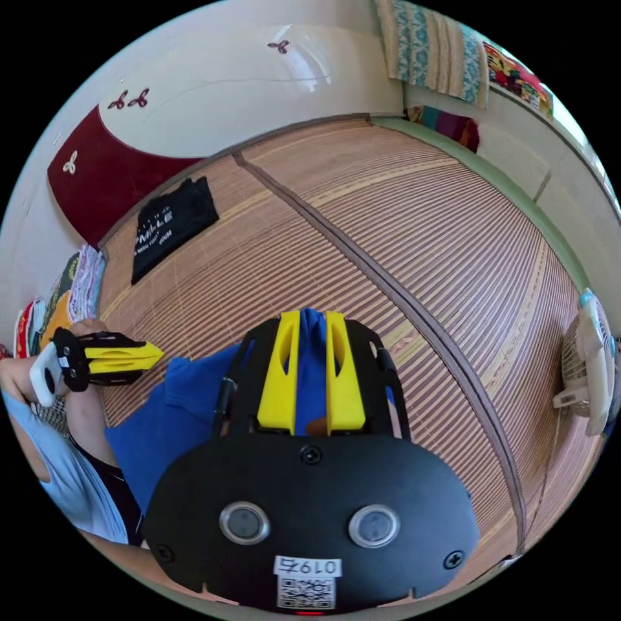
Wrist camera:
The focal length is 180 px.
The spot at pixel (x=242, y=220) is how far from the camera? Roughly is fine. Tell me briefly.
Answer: The spot at pixel (x=242, y=220) lies at roughly 49 centimeters from the camera.
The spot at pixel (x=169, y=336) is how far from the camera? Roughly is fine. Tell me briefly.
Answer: The spot at pixel (x=169, y=336) lies at roughly 37 centimeters from the camera.
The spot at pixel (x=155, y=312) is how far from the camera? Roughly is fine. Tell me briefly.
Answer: The spot at pixel (x=155, y=312) lies at roughly 41 centimeters from the camera.
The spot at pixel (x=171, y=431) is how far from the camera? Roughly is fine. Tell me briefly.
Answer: The spot at pixel (x=171, y=431) lies at roughly 27 centimeters from the camera.
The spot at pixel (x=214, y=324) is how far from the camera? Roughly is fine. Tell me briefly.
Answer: The spot at pixel (x=214, y=324) lies at roughly 36 centimeters from the camera.
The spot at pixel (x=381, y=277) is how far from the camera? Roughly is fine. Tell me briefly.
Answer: The spot at pixel (x=381, y=277) lies at roughly 35 centimeters from the camera.
